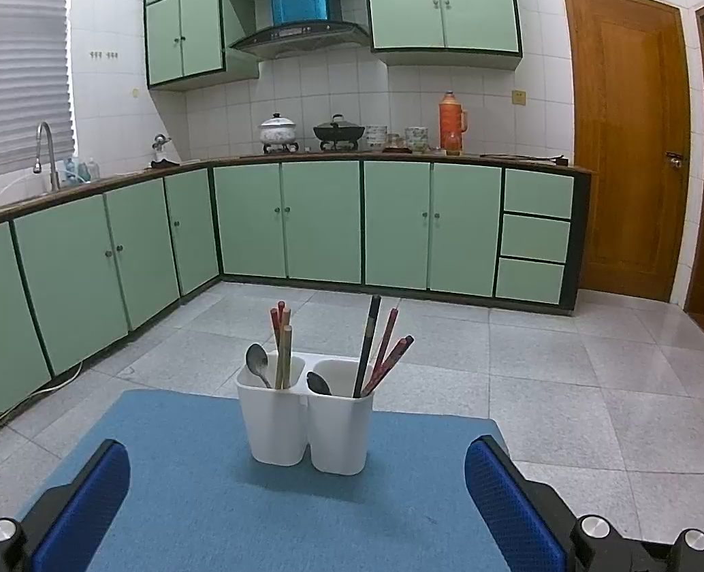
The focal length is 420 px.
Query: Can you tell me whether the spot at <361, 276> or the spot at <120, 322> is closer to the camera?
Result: The spot at <120, 322> is the nearer one.
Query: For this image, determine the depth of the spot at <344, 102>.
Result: 2.56 m or so.
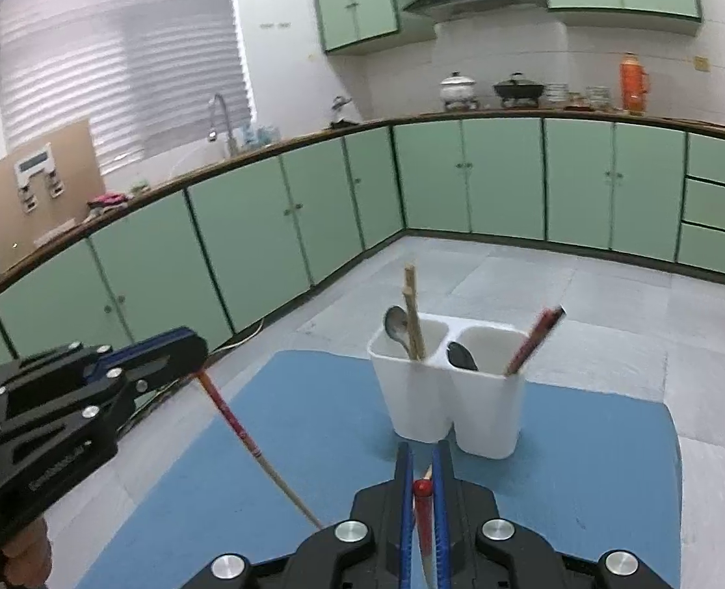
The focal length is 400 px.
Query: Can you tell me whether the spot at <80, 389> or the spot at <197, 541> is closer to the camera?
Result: The spot at <80, 389> is the nearer one.
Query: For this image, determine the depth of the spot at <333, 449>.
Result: 0.43 m or so.
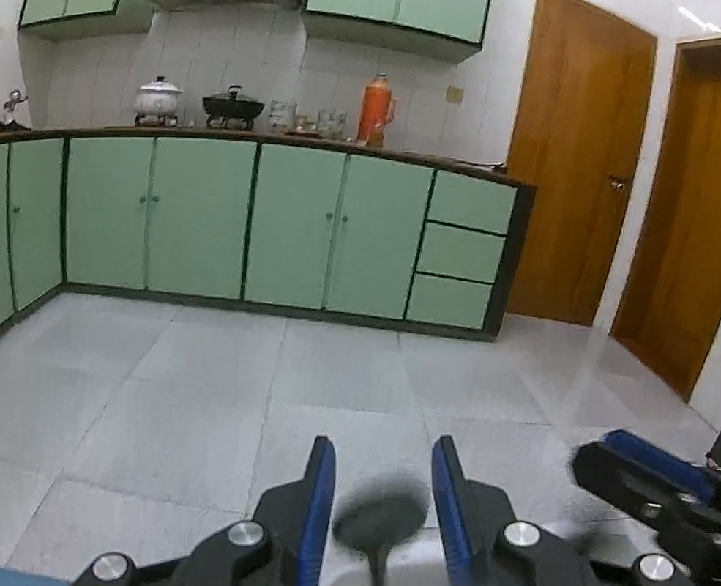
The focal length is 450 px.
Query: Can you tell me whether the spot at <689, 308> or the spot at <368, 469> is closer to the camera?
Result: The spot at <368, 469> is the nearer one.
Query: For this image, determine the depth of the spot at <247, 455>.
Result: 1.09 m or so.
